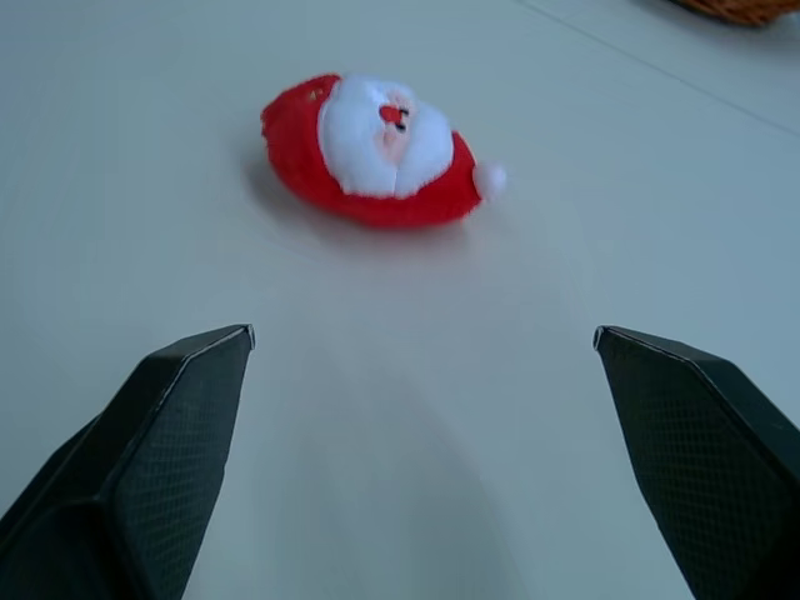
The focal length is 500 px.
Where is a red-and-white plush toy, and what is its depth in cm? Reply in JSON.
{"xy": [368, 153], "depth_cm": 17.2}
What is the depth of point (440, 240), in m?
0.204
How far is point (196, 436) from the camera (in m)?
0.073
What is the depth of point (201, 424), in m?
0.075
